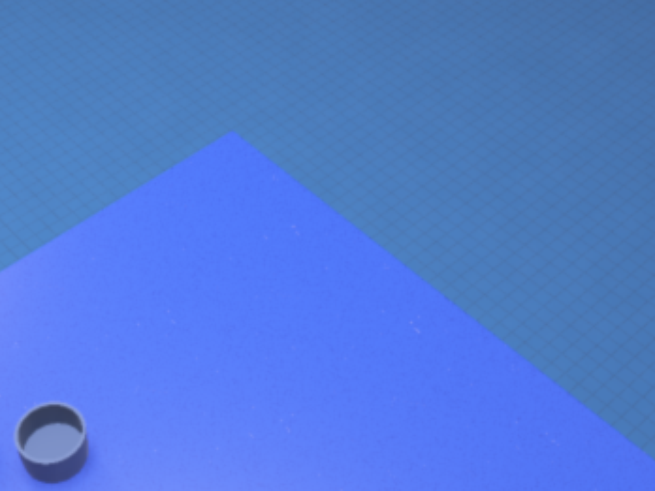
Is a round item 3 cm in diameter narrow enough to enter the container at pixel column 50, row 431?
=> yes
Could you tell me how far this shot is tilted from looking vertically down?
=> 41 deg
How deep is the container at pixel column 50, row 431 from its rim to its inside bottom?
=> 3 cm
